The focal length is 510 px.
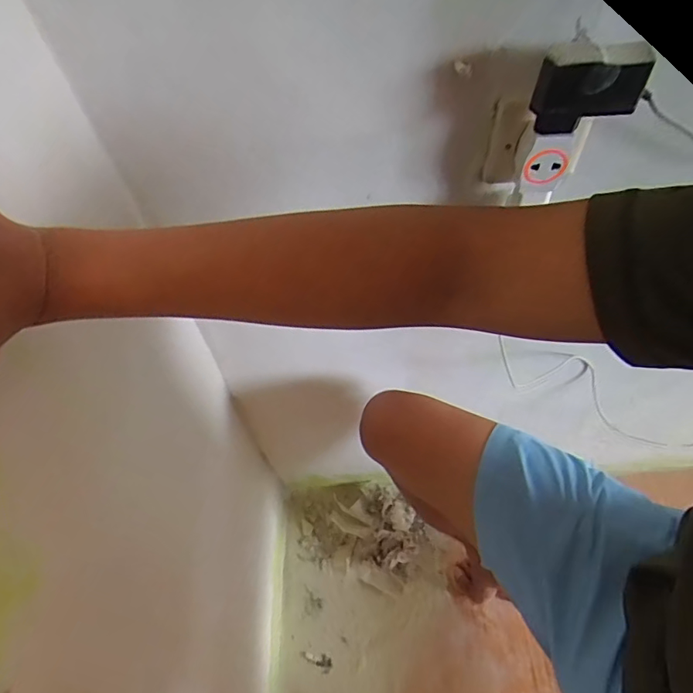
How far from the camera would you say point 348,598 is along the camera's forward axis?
1018mm

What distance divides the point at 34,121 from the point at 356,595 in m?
0.959

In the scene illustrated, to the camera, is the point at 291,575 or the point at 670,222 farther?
the point at 291,575

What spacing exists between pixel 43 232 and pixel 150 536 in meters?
0.337

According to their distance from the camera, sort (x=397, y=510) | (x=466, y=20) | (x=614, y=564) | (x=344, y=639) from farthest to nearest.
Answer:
(x=397, y=510), (x=344, y=639), (x=614, y=564), (x=466, y=20)

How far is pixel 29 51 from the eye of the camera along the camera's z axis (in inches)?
14.14

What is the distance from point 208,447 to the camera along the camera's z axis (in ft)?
2.124

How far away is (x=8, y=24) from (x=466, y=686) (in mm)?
1122

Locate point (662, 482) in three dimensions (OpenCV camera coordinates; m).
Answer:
(0.702, 0.301, 1.122)

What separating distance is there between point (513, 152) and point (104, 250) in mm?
342

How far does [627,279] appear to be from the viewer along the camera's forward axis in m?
0.280

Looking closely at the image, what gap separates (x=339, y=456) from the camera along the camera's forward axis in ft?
3.422

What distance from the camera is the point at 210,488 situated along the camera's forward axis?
25.57 inches

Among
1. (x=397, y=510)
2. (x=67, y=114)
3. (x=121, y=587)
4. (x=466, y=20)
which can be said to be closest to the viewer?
(x=466, y=20)

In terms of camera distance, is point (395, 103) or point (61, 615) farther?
point (395, 103)

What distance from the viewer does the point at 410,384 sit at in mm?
797

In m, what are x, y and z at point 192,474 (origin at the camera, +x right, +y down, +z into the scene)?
(-0.181, 0.151, 0.595)

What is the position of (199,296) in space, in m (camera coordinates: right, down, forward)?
(-0.085, -0.029, 0.290)

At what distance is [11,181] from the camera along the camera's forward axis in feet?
1.435

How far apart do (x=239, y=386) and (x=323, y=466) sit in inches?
14.95

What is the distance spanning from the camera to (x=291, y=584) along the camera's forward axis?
103.7 cm

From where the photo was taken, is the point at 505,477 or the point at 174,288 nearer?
the point at 174,288

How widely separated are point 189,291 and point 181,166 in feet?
0.748
